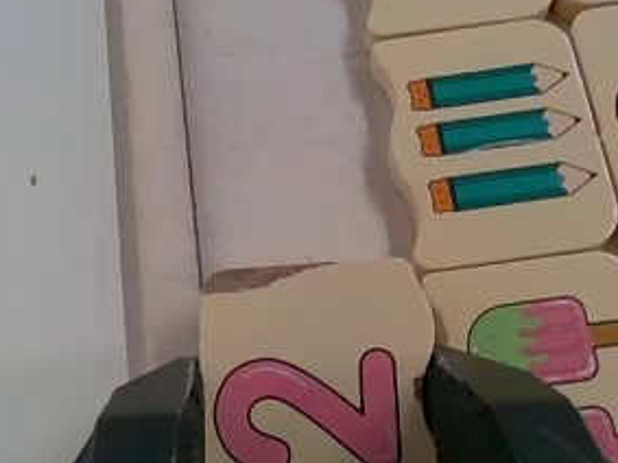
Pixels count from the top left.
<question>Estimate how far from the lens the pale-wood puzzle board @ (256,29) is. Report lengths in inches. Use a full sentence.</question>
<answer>The distance between the lens and the pale-wood puzzle board @ (256,29) is 5.6 inches.</answer>
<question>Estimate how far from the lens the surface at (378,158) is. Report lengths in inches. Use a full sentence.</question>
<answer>The distance between the lens and the surface at (378,158) is 5.2 inches.</answer>
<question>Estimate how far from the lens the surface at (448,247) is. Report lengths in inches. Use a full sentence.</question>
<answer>The distance between the lens and the surface at (448,247) is 4.7 inches.</answer>
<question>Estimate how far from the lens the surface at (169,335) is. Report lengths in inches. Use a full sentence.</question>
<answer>The distance between the lens and the surface at (169,335) is 4.9 inches.</answer>
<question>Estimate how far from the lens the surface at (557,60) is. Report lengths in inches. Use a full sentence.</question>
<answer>The distance between the lens and the surface at (557,60) is 5.1 inches.</answer>
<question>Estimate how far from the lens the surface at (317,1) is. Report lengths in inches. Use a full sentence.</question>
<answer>The distance between the lens and the surface at (317,1) is 5.7 inches.</answer>
